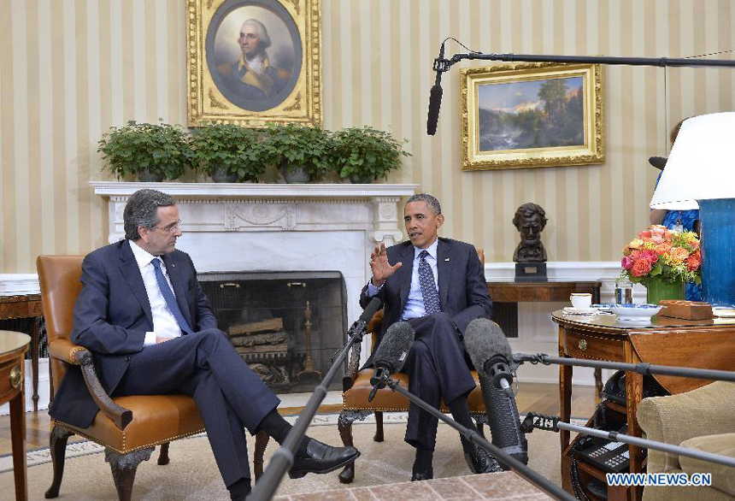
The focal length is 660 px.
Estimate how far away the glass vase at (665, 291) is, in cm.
290.6
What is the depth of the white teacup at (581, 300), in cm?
302.0
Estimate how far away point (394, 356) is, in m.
1.436
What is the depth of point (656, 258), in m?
2.820
